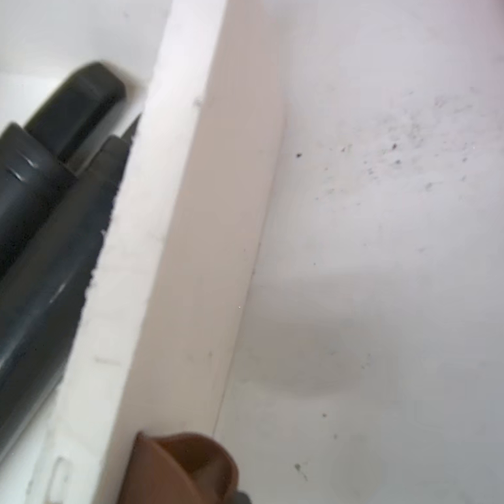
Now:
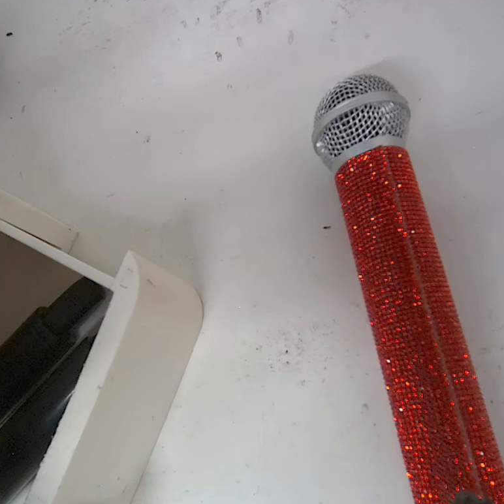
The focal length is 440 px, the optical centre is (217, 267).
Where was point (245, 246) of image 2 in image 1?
[306, 9]
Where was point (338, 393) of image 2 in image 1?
[493, 193]
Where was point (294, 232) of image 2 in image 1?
out of view
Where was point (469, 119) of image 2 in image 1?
out of view
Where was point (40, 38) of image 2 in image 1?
out of view
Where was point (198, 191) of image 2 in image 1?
out of view
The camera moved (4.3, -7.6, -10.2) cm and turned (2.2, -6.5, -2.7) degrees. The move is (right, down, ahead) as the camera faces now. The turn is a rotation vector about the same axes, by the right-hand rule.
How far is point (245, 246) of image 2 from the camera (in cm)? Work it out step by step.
Match in image 1: (306, 9)
Lens distortion: small, but non-square pixels can throw off triangulation
Depth by eye ≈ 27.8 cm
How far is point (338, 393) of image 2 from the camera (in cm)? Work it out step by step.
Match in image 1: (493, 193)
Lens distortion: small, but non-square pixels can throw off triangulation
Depth by eye ≈ 23.6 cm
